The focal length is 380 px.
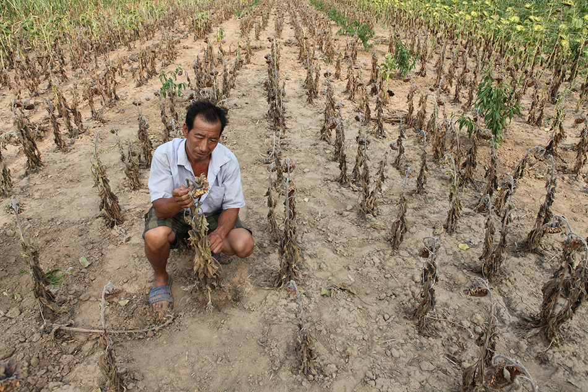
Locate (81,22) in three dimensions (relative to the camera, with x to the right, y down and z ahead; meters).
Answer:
(-5.52, -4.50, 9.77)

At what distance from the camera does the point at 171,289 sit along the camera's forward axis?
2.89m

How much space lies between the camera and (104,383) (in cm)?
223

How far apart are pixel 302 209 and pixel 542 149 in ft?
8.11

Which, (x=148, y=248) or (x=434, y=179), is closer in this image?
(x=148, y=248)

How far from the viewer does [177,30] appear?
11.8 meters

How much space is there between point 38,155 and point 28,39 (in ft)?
19.8

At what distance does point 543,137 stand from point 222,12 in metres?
12.7

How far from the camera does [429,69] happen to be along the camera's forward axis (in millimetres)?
8523

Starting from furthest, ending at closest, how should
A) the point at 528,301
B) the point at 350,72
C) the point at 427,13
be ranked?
the point at 427,13, the point at 350,72, the point at 528,301

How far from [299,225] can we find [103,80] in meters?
4.92

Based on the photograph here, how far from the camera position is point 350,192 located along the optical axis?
4.19 metres

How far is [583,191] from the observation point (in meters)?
4.12

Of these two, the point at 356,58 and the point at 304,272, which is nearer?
the point at 304,272

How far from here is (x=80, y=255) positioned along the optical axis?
3.23 meters

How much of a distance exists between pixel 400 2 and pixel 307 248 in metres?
11.8

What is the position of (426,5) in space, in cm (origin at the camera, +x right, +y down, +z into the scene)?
(364, -523, 1035)

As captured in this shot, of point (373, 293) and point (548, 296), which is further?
point (373, 293)

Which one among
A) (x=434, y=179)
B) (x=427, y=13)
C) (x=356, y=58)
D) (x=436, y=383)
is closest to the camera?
(x=436, y=383)

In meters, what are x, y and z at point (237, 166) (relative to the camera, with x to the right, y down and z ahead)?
(-0.43, -0.23, 2.85)

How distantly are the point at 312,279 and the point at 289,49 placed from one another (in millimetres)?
8210

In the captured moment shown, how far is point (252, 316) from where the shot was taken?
2705mm

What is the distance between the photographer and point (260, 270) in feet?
10.2
